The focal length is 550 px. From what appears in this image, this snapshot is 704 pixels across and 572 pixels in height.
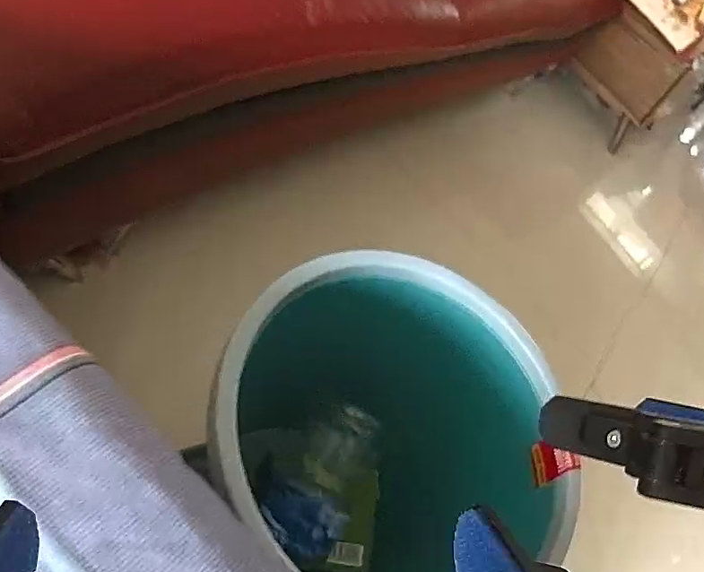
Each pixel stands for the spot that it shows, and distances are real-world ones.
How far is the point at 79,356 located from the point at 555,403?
0.567 ft

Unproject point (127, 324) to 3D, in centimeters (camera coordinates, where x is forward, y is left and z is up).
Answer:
(69.7, 30.0, -4.8)

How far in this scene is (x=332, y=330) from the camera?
1.239 ft

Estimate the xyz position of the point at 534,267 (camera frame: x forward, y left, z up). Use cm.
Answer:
(114.4, -39.3, 4.7)

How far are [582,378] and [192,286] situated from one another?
29.98 inches

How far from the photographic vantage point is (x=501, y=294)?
3.437 feet

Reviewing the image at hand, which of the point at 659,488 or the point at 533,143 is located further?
the point at 533,143

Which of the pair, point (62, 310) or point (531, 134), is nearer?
point (62, 310)

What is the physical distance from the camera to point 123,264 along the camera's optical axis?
29.25 inches

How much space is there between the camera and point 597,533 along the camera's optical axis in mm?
845

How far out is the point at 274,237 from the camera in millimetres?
883

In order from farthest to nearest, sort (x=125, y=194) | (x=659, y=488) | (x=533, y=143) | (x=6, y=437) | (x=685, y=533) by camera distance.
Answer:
(x=533, y=143), (x=685, y=533), (x=125, y=194), (x=6, y=437), (x=659, y=488)

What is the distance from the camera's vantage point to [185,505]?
0.16 metres

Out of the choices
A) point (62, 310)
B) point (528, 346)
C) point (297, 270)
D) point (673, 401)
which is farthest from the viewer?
point (673, 401)

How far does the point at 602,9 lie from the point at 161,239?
1.39m

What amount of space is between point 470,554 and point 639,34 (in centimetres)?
180.6

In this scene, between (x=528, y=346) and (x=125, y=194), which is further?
(x=125, y=194)

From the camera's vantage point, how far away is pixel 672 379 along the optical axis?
1185mm

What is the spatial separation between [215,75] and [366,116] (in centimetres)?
39.3

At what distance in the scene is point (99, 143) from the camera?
1.517ft

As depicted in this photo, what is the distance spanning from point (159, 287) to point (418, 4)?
1.839 feet

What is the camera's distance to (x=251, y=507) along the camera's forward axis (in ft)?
0.74

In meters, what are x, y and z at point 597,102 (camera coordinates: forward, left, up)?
(1.850, -0.939, 0.698)
